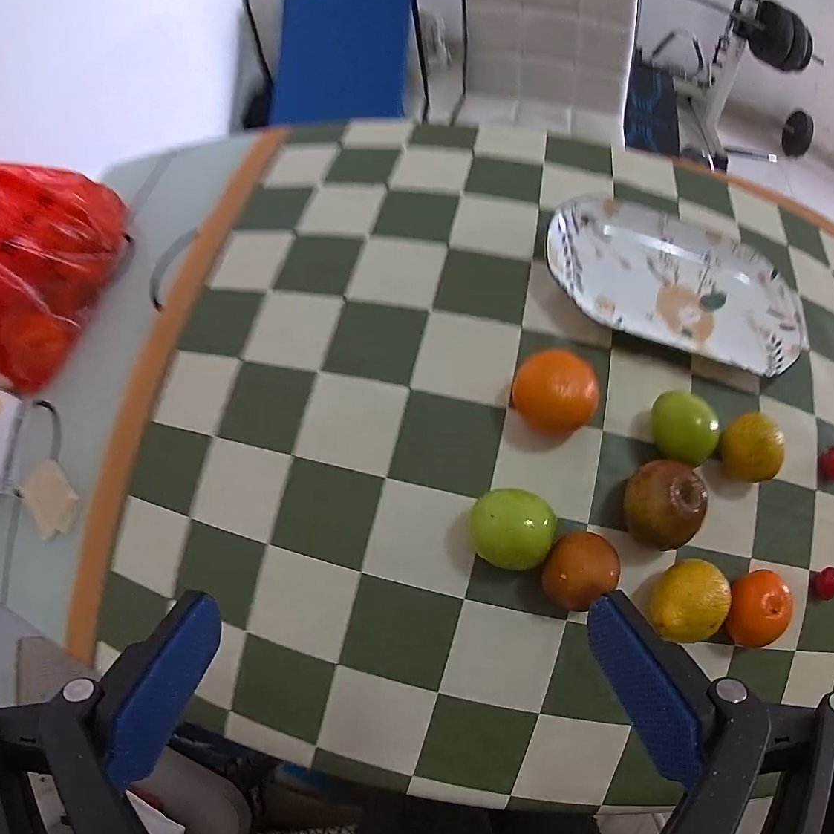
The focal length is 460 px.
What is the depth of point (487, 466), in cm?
35.4
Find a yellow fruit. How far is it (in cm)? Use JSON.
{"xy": [693, 594], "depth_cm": 26.2}
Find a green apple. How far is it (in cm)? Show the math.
Position in the image: (511, 524)
Opposite edges: (469, 529), (555, 529)
Span in pixels = 555 - 469 = 86 px
True span ≈ 6.0 cm
Distance from the camera = focal length × true span / span in pixels = 460 × 6.0 / 86 = 32.1 cm
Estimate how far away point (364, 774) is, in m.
0.31
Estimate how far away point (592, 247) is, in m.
0.38
